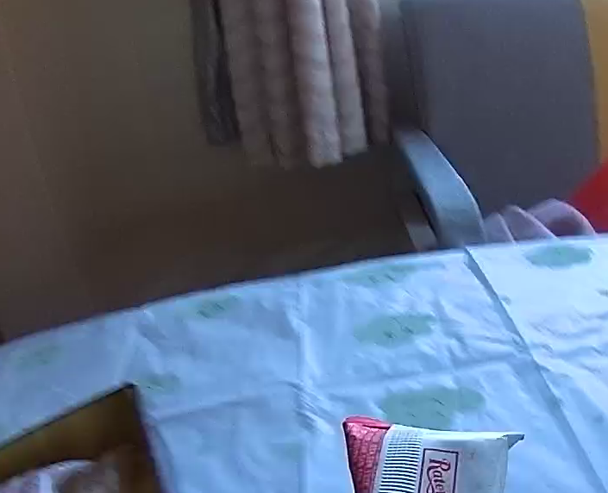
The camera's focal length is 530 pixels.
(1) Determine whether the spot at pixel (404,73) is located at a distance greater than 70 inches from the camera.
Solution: no
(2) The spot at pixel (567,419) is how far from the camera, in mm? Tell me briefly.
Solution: The spot at pixel (567,419) lies at roughly 290 millimeters from the camera.
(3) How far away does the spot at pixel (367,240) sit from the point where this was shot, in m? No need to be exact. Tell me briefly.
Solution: In camera coordinates, the spot at pixel (367,240) has a depth of 1.48 meters.
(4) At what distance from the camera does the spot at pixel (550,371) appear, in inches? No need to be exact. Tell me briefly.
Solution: In camera coordinates, the spot at pixel (550,371) has a depth of 13 inches.
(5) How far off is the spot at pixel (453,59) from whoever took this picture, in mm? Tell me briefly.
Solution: In this image, the depth of the spot at pixel (453,59) is roughly 1045 millimeters.
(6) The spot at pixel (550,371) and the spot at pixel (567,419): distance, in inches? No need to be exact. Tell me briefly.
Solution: The distance from the spot at pixel (550,371) to the spot at pixel (567,419) is 2 inches.
